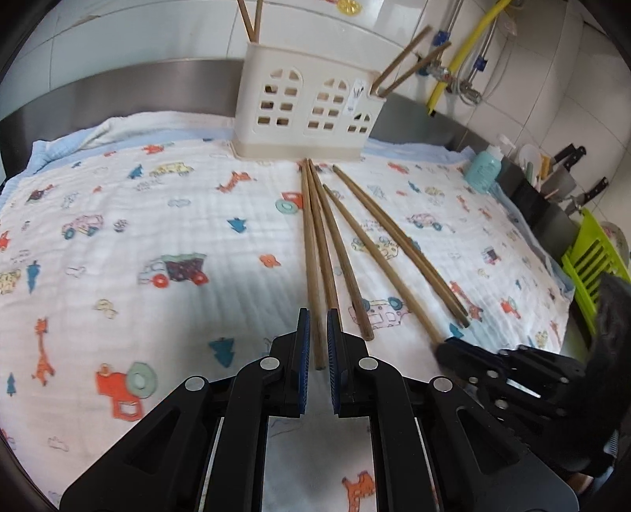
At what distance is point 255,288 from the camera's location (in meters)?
0.161

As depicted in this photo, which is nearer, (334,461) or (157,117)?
(334,461)

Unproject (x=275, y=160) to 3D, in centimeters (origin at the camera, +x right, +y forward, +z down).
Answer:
(-5.3, 28.3, -11.7)

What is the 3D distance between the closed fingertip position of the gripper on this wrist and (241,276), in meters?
0.066

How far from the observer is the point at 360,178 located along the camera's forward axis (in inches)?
12.19

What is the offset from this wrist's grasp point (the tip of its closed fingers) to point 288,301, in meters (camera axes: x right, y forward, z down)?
(-0.019, 0.031, -0.003)

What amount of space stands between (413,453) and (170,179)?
272 mm

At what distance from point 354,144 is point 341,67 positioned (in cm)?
12.5

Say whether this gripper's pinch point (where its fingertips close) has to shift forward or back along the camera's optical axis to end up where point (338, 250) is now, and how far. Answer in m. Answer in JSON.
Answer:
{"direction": "forward", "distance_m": 0.074}

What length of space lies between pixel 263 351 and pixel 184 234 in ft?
0.360

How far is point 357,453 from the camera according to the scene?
10.3 centimetres

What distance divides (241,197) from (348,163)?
7.12 inches

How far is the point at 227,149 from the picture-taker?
0.276m

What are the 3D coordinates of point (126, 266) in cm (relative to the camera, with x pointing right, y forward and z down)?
(-13.9, 13.6, 0.9)

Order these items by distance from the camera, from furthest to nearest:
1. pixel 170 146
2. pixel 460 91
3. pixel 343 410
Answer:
1. pixel 460 91
2. pixel 170 146
3. pixel 343 410

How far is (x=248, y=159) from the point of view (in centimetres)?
26.9

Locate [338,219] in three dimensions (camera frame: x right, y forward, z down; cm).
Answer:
(2.0, 23.6, -3.4)

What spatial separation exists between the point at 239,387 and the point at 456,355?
14.7 cm

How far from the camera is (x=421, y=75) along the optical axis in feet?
1.262

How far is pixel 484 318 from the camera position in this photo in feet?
0.660

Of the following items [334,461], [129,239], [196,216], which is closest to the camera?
[334,461]

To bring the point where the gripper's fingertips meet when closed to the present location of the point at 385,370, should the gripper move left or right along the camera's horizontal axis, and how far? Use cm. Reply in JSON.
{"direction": "right", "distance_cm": 2.3}

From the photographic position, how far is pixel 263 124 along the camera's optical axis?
242 mm

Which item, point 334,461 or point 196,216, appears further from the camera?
point 196,216

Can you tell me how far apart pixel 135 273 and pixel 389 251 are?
0.215m

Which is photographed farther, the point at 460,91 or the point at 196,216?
the point at 460,91

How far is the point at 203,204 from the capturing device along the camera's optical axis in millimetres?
198
